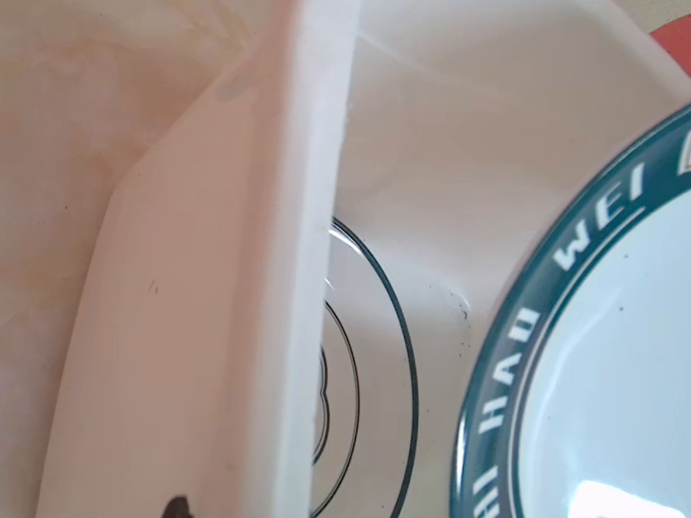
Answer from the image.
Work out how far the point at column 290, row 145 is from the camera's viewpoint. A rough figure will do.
approximately 0.08 m
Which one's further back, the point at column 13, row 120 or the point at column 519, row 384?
the point at column 13, row 120
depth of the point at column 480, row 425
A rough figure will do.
approximately 0.14 m
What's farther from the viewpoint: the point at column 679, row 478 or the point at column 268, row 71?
the point at column 679, row 478
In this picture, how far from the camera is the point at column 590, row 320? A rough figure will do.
approximately 0.15 m
